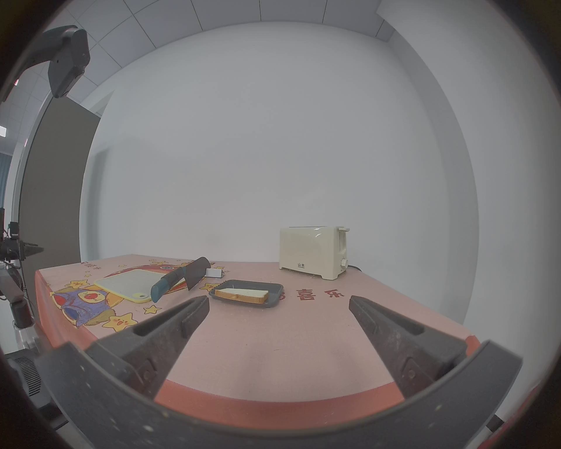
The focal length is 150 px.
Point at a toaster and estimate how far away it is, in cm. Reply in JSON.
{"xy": [314, 250], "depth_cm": 46.0}
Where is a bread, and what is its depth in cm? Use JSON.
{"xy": [246, 295], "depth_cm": 27.2}
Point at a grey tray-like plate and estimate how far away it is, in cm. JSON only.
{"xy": [275, 289], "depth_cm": 35.6}
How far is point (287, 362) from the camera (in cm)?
14.3
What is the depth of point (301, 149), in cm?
69.6
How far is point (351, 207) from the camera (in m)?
0.68
